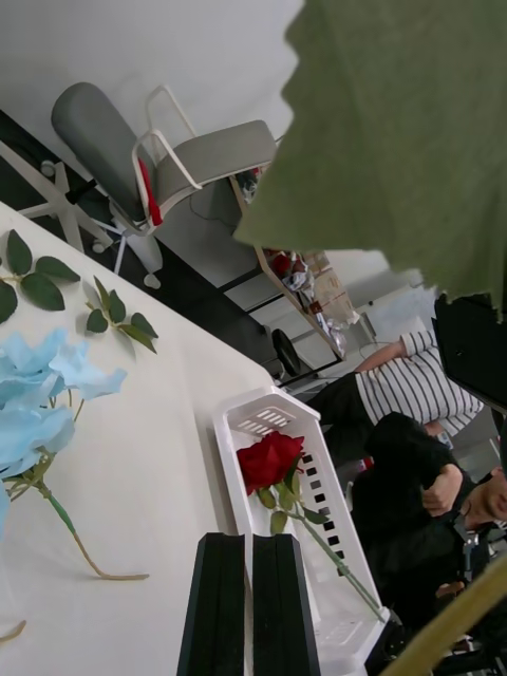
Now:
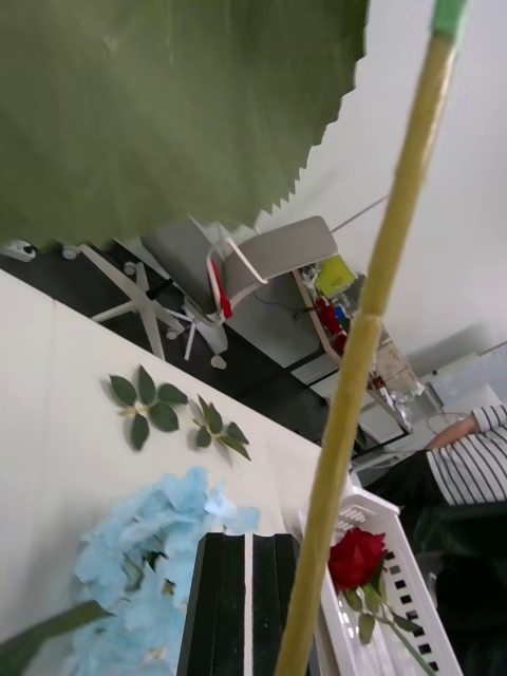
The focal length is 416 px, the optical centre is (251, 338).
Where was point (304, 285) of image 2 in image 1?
[244, 201]
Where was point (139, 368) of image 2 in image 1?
[11, 232]
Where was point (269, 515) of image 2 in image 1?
[177, 413]
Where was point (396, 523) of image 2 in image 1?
[316, 427]
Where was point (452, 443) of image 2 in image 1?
[380, 365]
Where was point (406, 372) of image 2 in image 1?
[342, 299]
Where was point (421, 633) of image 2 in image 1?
[332, 527]
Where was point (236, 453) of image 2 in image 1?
[140, 346]
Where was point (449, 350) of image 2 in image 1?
[385, 281]
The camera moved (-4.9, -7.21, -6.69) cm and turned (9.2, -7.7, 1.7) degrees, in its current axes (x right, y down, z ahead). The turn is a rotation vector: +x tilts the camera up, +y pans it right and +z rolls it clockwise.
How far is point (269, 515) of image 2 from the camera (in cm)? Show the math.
In image 1: (177, 413)
Lens distortion: small
Without the rotation = (177, 413) rotated by (-9.2, 7.7, -1.7) degrees = (235, 484)
Parallax in x = 235 - 269 = -34 px
Pixels from centre = 235 - 251 = -16 px
Depth = (focal length · move right - pixels from centre · move ahead) / parallax = (416 · (-4.9) - (-16) · (-6.69)) / (-34) = (-2038.4 - 107.04) / (-34) = -2145.44 / (-34) = 63.1 cm
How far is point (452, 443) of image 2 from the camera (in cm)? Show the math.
In image 1: (380, 365)
Lens distortion: small
Without the rotation = (380, 365) rotated by (-9.2, 7.7, -1.7) degrees = (450, 432)
Parallax in y = 432 - 443 = -11 px
Pixels from centre = 432 - 338 = 94 px
Depth = (focal length · move down - pixels from centre · move ahead) / parallax = (416 · (-7.21) - 94 · (-6.69)) / (-11) = (-2999.36 - (-628.86)) / (-11) = -2370.5 / (-11) = 215.5 cm
